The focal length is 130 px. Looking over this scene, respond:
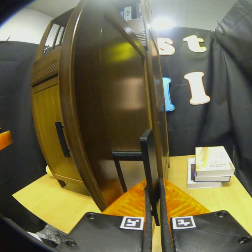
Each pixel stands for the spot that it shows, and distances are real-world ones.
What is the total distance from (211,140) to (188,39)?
1136mm

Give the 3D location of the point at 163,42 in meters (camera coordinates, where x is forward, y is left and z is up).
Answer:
(0.983, -0.307, 0.906)

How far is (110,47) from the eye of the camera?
13.2 cm

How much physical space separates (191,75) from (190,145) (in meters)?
0.689

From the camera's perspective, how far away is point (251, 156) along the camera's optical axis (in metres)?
0.585

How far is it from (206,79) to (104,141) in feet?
3.760

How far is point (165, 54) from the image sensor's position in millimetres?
971

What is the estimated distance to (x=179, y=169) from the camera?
2.314ft

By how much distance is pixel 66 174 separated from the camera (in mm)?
563

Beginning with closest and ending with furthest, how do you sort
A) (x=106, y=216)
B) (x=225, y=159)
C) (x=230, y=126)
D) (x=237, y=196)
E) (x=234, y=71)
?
(x=106, y=216), (x=237, y=196), (x=225, y=159), (x=234, y=71), (x=230, y=126)

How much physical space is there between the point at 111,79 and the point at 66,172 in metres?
0.584

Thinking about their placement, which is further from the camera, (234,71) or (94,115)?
(234,71)

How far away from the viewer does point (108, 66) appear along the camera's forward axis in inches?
5.32

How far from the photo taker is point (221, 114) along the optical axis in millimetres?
887

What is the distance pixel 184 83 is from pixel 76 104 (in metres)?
1.077

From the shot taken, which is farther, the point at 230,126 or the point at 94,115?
the point at 230,126

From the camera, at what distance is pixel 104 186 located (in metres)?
0.109

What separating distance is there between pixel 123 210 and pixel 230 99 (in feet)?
3.782

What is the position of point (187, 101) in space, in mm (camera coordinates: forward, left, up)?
(969, -492, 230)

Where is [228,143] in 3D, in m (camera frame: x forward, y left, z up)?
(0.866, -0.863, -0.178)

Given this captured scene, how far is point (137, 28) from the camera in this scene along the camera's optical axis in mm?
299

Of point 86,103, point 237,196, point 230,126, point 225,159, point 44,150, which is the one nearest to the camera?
point 86,103
